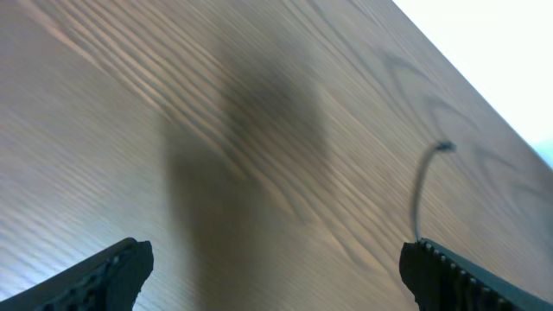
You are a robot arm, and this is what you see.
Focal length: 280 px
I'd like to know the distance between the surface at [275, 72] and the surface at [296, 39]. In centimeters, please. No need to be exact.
Roughly 6 cm
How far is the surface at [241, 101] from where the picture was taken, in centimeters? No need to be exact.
Roughly 28 cm
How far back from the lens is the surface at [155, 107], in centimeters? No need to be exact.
Roughly 24 cm
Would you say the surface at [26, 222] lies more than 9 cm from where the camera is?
Yes
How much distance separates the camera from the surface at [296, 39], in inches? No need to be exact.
Roughly 13 in
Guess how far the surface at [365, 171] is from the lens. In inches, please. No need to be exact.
Roughly 13 in
